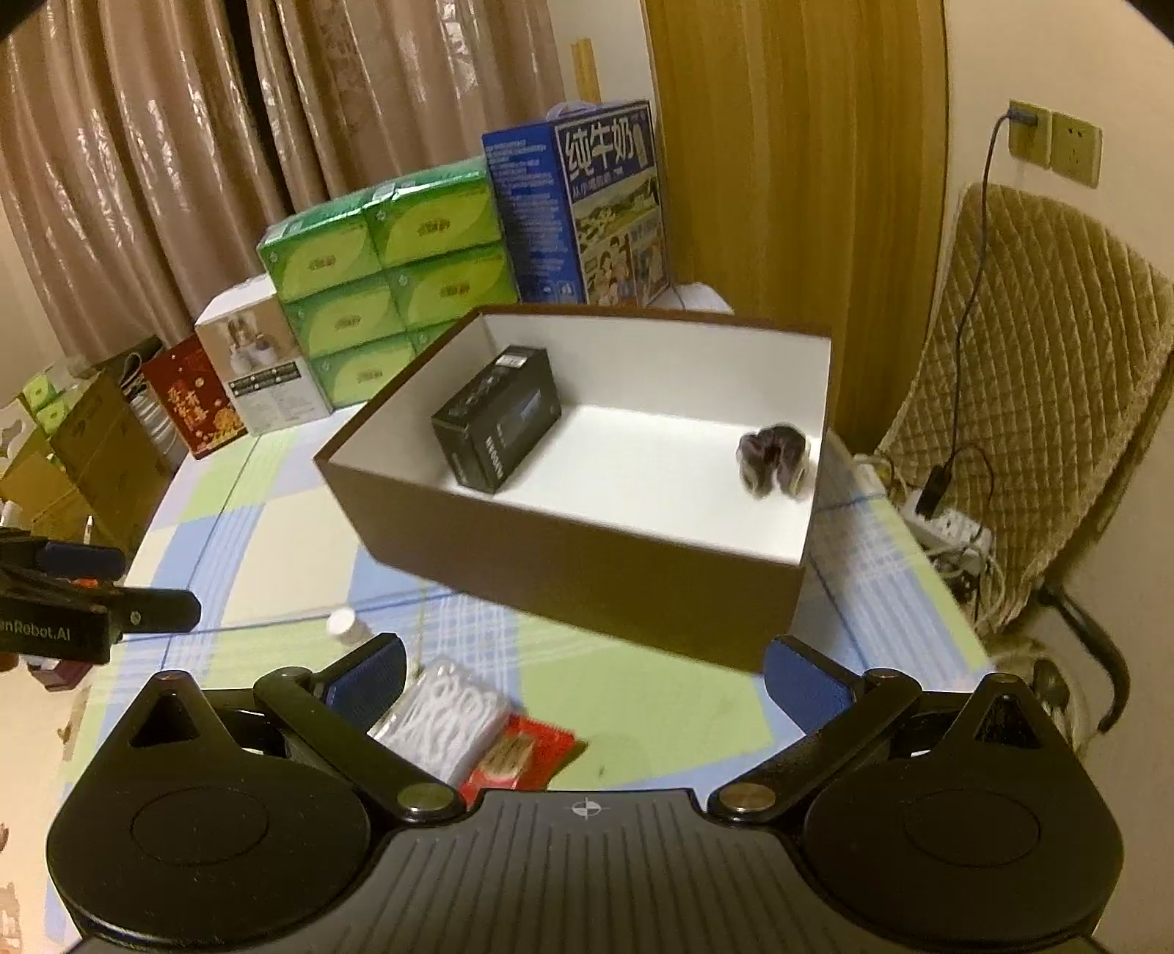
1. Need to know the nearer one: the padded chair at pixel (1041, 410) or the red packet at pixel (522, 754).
the red packet
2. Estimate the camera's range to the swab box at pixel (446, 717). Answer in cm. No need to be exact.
about 31 centimetres
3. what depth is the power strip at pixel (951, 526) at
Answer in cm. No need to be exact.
about 66 centimetres
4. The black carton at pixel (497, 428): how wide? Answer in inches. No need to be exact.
about 3 inches
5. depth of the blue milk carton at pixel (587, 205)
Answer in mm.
about 522 millimetres
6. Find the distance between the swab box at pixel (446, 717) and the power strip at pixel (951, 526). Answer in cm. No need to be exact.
about 71 centimetres
